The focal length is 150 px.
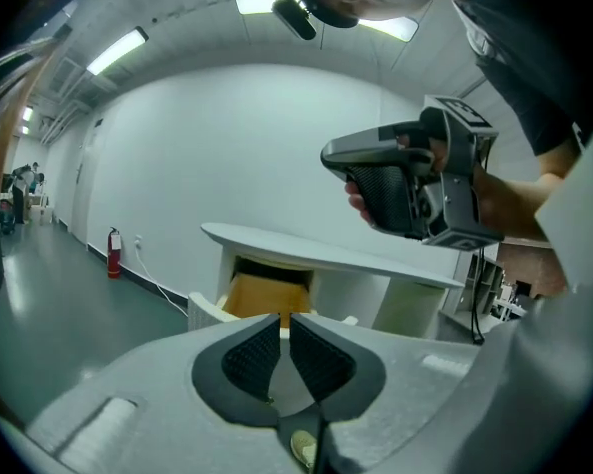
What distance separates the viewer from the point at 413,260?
3.163 ft

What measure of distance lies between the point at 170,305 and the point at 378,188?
1504 mm

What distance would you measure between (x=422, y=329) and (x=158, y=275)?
5.920ft

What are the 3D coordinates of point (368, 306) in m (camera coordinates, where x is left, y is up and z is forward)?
(-0.521, -0.498, 0.970)

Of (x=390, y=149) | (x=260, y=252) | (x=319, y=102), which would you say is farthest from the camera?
(x=319, y=102)

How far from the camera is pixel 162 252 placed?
96.6cm

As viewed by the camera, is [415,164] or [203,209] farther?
[203,209]

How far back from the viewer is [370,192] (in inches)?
5.94

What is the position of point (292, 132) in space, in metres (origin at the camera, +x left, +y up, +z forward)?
(0.023, 0.704, 0.900)

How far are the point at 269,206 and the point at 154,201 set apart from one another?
99.0cm

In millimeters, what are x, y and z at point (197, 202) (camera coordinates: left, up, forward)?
(699, 249, 940)

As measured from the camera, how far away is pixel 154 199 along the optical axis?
935mm

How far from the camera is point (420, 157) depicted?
110mm

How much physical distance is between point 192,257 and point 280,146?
1.00m

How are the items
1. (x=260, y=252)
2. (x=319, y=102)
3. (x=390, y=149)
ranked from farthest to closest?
(x=319, y=102), (x=260, y=252), (x=390, y=149)

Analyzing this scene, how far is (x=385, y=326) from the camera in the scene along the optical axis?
626mm

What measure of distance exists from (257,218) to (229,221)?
195 millimetres

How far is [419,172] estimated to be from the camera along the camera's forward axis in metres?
0.13

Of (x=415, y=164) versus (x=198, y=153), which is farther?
(x=198, y=153)

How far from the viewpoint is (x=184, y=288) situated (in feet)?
3.23

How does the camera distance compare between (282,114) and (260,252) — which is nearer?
(260,252)

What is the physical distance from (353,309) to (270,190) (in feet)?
3.22

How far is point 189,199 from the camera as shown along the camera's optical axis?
0.94 m
